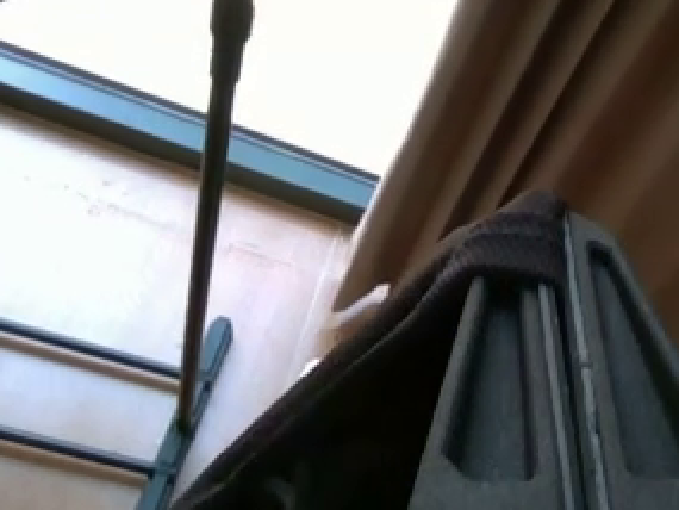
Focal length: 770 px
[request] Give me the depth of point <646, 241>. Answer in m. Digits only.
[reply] 1.21
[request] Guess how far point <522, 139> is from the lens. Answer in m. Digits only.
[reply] 1.13
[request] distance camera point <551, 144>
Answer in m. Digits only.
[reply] 1.11
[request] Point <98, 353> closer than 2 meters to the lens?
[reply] yes
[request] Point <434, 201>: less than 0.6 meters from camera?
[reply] no
